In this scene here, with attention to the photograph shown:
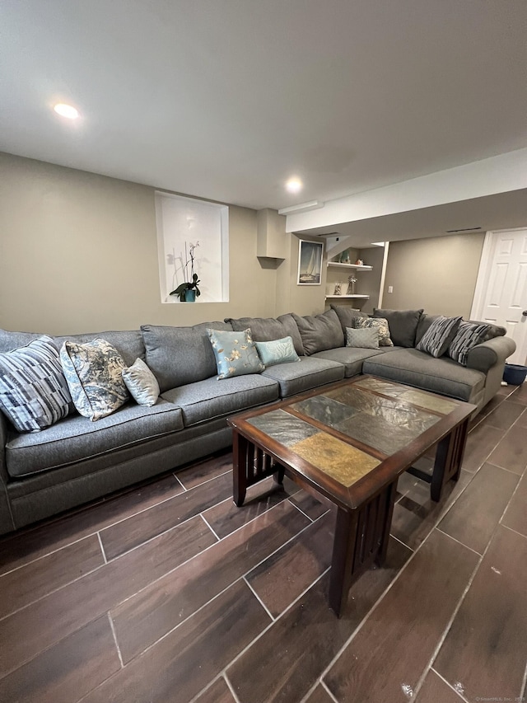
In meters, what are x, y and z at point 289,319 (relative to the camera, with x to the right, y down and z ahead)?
(0.30, -0.38, 3.29)

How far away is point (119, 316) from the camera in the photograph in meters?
2.99

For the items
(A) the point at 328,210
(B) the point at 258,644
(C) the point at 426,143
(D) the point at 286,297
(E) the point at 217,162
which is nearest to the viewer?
(B) the point at 258,644

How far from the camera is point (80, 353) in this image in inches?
67.7

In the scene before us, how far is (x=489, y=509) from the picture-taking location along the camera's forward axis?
162 cm

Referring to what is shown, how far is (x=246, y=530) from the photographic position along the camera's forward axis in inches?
57.2

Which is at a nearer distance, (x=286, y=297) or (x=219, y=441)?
(x=219, y=441)

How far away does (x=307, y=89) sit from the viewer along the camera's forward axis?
4.67 feet

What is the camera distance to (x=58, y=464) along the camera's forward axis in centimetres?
142

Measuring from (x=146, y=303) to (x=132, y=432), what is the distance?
74.7 inches

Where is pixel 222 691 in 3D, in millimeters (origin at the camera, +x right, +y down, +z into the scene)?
(-129, 1070, 887)

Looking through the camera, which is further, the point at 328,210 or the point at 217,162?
the point at 328,210

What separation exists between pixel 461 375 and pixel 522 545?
4.76 ft

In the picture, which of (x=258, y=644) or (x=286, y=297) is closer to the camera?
(x=258, y=644)

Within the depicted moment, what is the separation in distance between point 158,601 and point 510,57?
2.69 metres

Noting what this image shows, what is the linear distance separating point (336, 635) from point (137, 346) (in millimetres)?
2020

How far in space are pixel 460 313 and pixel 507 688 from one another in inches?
184

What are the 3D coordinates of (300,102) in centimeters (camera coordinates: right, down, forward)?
(20, -135, 153)

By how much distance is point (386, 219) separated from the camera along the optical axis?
9.68 ft

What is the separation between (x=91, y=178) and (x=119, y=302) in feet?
3.75

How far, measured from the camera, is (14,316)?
2.45 meters

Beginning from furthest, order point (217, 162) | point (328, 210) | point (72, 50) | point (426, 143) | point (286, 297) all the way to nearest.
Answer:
point (286, 297), point (328, 210), point (217, 162), point (426, 143), point (72, 50)

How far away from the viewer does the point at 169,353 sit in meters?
2.24
